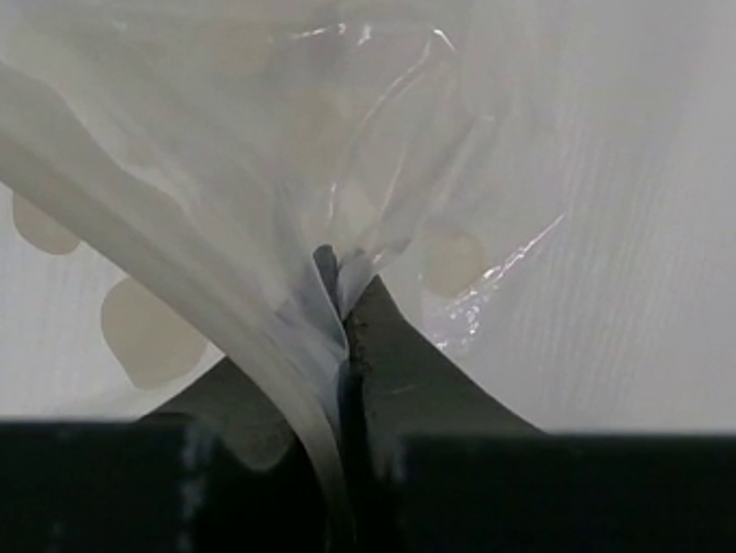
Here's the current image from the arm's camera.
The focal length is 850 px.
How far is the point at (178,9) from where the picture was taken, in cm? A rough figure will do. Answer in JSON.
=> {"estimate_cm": 31}
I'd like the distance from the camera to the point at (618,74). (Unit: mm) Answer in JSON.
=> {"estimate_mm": 347}
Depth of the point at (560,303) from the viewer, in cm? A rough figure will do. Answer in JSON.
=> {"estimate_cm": 37}
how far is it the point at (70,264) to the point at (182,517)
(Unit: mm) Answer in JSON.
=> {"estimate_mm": 329}
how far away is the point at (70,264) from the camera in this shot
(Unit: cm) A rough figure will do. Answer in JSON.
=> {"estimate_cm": 34}
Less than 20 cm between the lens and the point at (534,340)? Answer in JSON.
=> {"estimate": false}
